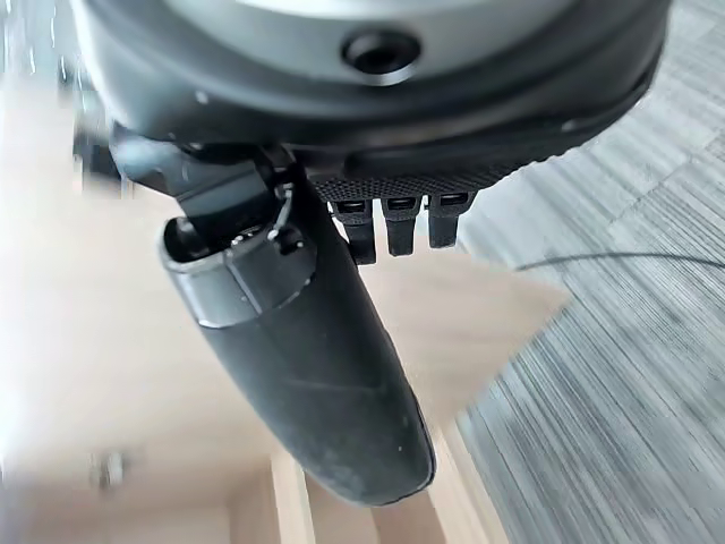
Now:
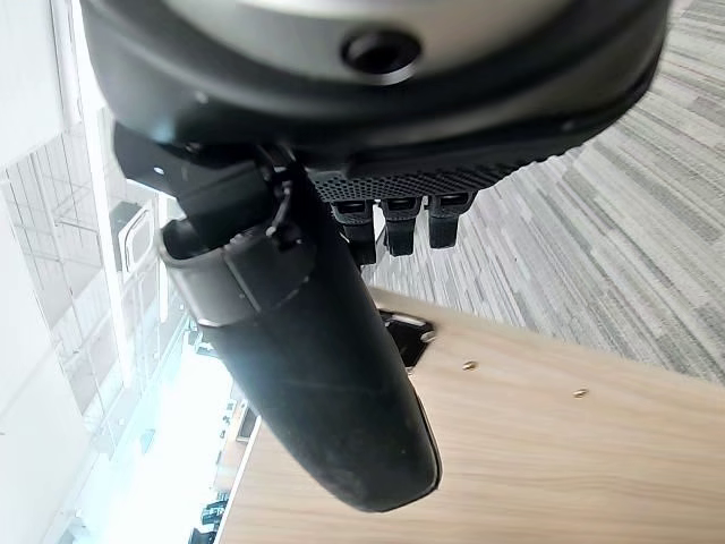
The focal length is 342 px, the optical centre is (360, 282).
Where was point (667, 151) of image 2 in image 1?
hidden
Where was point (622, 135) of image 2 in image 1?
hidden
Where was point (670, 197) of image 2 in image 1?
hidden
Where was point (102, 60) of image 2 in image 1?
on the gripper
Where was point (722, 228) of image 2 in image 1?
hidden
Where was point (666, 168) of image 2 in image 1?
hidden
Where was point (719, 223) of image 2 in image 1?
hidden
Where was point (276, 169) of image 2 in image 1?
on the gripper
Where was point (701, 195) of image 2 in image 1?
hidden
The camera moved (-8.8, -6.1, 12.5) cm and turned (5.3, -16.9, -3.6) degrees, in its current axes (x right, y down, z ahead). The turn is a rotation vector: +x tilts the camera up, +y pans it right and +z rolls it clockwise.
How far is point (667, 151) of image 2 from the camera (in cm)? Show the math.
In image 1: hidden, so can't triangulate
Estimated depth ≈ 82.8 cm
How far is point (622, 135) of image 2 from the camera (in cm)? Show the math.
In image 1: hidden, so can't triangulate
Estimated depth ≈ 97.1 cm
